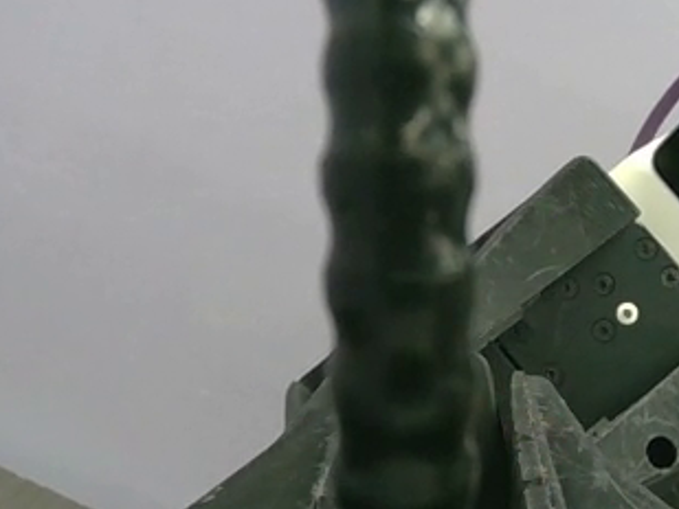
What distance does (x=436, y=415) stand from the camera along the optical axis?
95mm

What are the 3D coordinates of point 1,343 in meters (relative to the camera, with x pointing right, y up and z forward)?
(-0.303, -0.081, 0.899)

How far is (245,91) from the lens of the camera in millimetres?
783

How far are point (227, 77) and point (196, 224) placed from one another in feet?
0.417

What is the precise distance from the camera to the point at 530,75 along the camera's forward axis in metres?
0.719

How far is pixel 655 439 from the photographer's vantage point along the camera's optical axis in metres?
0.222

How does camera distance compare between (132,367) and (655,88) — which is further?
(132,367)

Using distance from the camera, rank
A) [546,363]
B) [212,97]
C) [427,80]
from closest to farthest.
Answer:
[427,80] → [546,363] → [212,97]

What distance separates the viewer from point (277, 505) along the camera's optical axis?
9.1 cm

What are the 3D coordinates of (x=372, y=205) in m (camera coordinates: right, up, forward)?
(0.003, 0.005, 0.091)

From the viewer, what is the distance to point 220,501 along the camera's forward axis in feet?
0.305

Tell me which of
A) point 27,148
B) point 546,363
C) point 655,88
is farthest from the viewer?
point 27,148

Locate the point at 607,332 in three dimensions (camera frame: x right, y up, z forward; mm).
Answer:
(68, -20, 232)

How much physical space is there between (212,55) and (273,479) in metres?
0.715

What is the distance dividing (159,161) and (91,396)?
0.230 meters

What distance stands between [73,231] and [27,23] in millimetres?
177

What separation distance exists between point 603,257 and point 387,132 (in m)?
0.161

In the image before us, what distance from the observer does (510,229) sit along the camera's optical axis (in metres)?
0.235

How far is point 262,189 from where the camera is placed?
0.798m

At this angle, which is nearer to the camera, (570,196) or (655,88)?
(570,196)

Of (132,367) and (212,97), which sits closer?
(212,97)

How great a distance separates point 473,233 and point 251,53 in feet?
0.747

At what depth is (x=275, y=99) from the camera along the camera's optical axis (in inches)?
30.59
